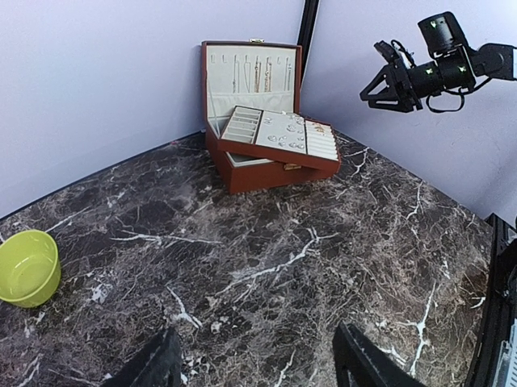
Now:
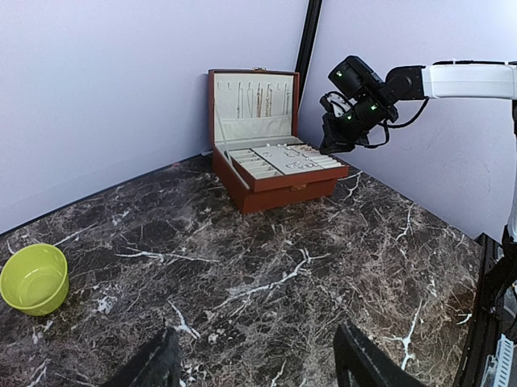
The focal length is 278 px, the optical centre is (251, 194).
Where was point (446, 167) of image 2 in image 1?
[455, 144]
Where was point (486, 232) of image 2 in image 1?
[496, 212]
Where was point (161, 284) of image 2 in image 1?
[159, 268]
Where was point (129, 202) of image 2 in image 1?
[125, 183]
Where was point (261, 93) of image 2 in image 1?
[259, 67]
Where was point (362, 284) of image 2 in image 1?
[373, 265]
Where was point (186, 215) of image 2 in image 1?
[185, 194]
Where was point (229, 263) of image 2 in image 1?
[231, 244]
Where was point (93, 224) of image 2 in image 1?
[87, 207]
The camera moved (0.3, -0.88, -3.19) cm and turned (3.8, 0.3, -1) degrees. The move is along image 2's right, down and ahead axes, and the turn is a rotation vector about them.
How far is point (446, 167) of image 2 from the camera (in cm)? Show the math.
Same point in image 1: (455, 144)
Lens distortion: too large to triangulate
Depth ≈ 62.5 cm
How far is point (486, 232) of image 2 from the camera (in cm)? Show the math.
Same point in image 1: (496, 212)
Lens distortion: too large to triangulate
Depth ≈ 58.4 cm
